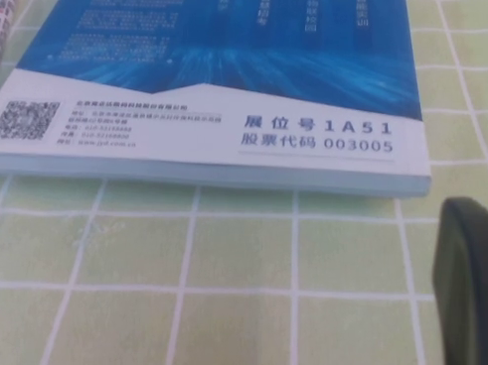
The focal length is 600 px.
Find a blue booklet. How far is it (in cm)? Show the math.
Pixel: (222, 38)
Endpoints: (31, 41), (412, 50)
Span in pixels = √((412 - 31)² + (50 - 41)²) = 381 px
Real span ≈ 21.0 cm
Distance from the camera = focal length × real span / span in pixels = 600 × 21.0 / 381 = 33.1 cm
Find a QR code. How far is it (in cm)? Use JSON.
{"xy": [25, 120], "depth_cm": 29.2}
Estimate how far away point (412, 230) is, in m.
0.273
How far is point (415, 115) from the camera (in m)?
0.286
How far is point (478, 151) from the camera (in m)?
0.308
